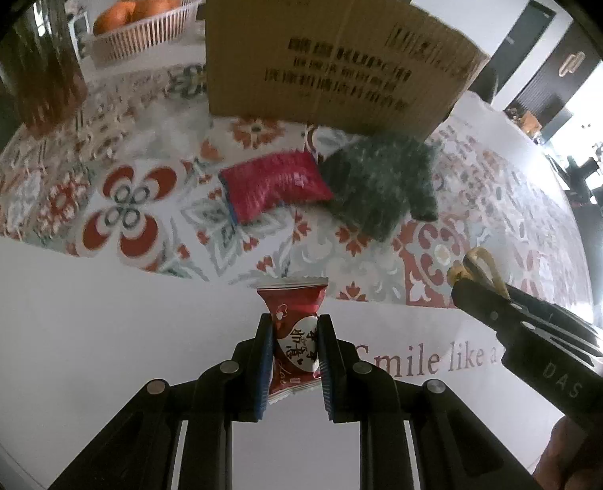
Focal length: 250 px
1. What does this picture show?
A black two-jawed gripper is closed around a small packet above a table, with a few other items and another gripper nearby.
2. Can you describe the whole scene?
A table with a patterned and white covering holds a cardboard box, a shiny red packet, a dark grey-green fuzzy item and a basket of orange fruit. In the foreground, black gripper jaws hold a small red and white packet. Another black gripper reaches in from the right, with a hand partly visible near the bottom corner.
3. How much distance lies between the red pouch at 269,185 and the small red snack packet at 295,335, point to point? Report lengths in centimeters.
10.2
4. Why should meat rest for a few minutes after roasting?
Resting helps the meat keep more of its juices when it is cut.
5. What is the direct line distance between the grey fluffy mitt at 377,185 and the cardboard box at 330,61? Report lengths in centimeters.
11.1
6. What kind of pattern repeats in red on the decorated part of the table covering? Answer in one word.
Floral
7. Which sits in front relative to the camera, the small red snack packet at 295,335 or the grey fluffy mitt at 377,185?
small red snack packet
